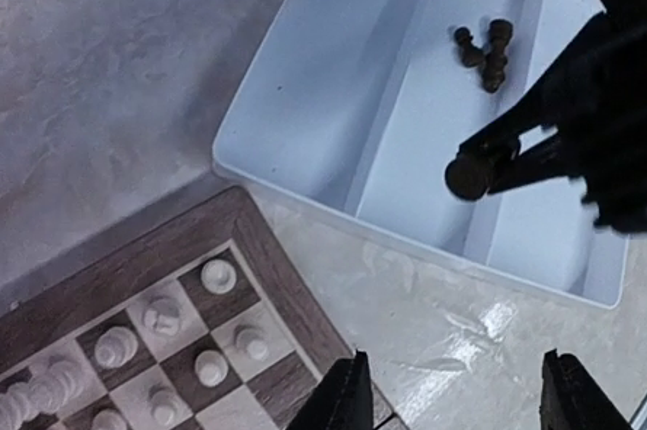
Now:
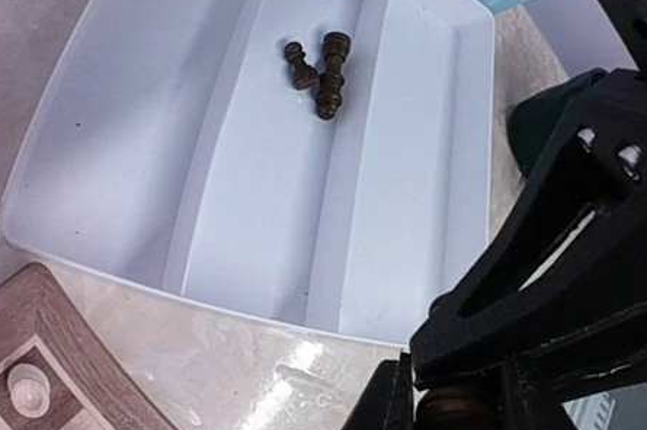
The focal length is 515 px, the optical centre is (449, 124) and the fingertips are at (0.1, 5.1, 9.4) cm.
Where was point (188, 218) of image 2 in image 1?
[367, 160]
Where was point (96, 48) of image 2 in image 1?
[295, 30]
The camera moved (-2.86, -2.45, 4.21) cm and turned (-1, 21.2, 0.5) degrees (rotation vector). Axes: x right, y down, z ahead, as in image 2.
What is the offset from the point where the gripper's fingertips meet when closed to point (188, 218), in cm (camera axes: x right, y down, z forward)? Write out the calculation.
In image 1: (367, 160)
Lens distortion: too large to triangulate
Depth ≈ 20.8 cm
Right of the camera ≈ -11.7 cm
Down from the camera ≈ 4.2 cm
Offset = (right, down, depth) - fingertips = (-11.7, 4.2, 20.8) - (0.1, 5.1, 9.4) = (-11.8, -0.9, 11.4) cm
Is that point where the fingertips would close? no
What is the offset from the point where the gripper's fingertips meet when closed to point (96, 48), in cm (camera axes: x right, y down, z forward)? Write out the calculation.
In image 1: (295, 30)
Lens distortion: too large to triangulate
Depth ≈ 20.5 cm
Right of the camera ≈ -16.9 cm
Down from the camera ≈ -3.6 cm
Offset = (right, down, depth) - fingertips = (-16.9, -3.6, 20.5) - (0.1, 5.1, 9.4) = (-17.0, -8.7, 11.1) cm
Is that point where the fingertips would close? no
